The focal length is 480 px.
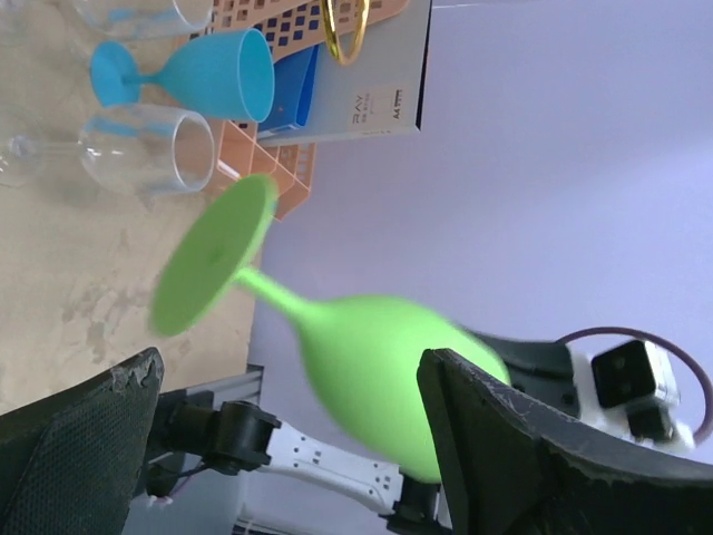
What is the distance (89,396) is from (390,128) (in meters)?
0.54

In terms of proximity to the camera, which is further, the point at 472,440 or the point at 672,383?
the point at 672,383

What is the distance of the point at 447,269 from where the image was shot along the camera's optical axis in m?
0.88

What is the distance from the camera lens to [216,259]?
179mm

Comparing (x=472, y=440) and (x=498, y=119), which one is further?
(x=498, y=119)

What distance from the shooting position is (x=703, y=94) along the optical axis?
0.82 metres

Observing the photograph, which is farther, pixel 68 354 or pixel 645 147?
pixel 645 147

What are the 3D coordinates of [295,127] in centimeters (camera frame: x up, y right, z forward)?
(18.0, -7.9, 61.4)

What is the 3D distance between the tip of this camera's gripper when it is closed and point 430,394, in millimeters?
41

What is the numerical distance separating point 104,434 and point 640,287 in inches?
34.28

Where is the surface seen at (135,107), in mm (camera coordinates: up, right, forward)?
(116, -161, 337)

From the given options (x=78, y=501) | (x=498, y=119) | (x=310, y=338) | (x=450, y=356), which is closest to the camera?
(x=78, y=501)

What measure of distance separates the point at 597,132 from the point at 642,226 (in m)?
0.18

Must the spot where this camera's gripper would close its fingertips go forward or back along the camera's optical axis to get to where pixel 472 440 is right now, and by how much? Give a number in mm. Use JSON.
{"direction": "back", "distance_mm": 37}

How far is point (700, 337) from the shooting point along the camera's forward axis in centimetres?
77.4

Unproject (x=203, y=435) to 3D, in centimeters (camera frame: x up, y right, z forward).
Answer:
(-21.9, -20.1, 61.0)

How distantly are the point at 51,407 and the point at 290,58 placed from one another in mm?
629

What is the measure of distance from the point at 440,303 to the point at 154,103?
567 mm

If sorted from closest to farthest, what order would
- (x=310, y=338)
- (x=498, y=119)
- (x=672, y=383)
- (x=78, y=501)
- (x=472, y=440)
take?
(x=78, y=501)
(x=472, y=440)
(x=310, y=338)
(x=672, y=383)
(x=498, y=119)

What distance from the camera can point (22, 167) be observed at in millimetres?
397

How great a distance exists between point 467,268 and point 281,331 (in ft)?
1.23

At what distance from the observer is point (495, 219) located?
2.852 ft

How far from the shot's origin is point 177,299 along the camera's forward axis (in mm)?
184

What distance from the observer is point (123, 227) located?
52.8cm

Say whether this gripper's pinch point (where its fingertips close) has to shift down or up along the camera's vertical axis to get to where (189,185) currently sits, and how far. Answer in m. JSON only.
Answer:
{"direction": "up", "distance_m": 0.088}

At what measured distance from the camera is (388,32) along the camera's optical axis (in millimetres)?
606

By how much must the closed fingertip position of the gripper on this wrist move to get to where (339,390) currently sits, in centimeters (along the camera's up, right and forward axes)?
(-3.0, 0.9, 7.0)
